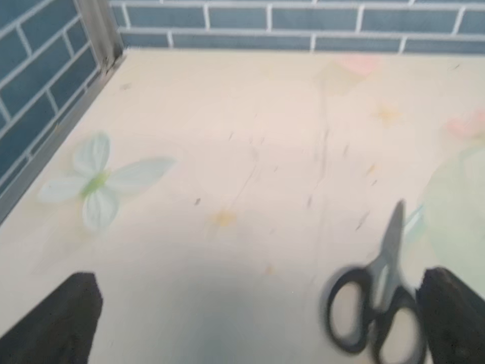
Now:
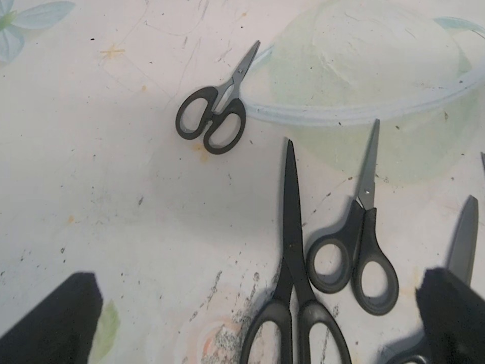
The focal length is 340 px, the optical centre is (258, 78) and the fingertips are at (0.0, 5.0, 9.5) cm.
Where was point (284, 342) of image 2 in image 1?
out of view
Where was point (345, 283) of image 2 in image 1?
out of view
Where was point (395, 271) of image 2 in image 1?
out of view
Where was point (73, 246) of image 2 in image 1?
out of view
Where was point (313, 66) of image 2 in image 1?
out of view
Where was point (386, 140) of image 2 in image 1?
out of view
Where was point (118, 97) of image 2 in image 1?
[238, 284]
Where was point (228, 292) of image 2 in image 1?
out of view
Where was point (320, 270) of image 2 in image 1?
out of view
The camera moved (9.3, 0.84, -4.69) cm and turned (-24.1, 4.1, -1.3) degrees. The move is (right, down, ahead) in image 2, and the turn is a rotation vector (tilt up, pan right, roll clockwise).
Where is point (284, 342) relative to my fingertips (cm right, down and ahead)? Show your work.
In image 1: out of view, so can't triangulate
Estimated depth ≈ 21.8 cm
Right of the camera ≈ 1.7 cm
Down from the camera ≈ 15.7 cm
From the fingertips = (right, down, depth) - fingertips = (1.7, 15.7, 21.8) - (0.0, 5.0, 9.5) = (1.7, 10.7, 12.3) cm
Would the fingertips close on that exact spot? no
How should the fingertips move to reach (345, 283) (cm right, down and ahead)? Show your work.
In image 1: out of view, so can't triangulate
Estimated depth ≈ 23.6 cm
Right of the camera ≈ 6.0 cm
Down from the camera ≈ 13.2 cm
From the fingertips = (right, down, depth) - fingertips = (6.0, 13.2, 23.6) - (0.0, 5.0, 9.5) = (6.0, 8.2, 14.1) cm
Would the fingertips close on that exact spot? no
